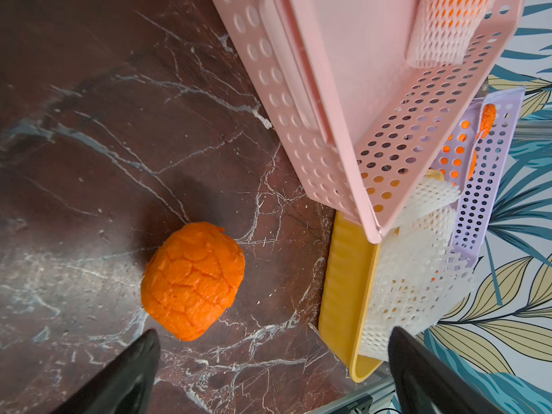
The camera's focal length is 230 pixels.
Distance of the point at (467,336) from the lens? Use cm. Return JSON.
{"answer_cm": 61.0}
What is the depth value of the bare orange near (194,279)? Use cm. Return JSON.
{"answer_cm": 12.3}
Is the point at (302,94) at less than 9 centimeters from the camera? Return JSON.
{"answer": false}
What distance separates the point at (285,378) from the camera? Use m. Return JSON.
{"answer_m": 0.298}
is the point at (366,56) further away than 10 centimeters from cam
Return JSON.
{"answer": true}
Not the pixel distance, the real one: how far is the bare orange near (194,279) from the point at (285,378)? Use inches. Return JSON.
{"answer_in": 9.9}
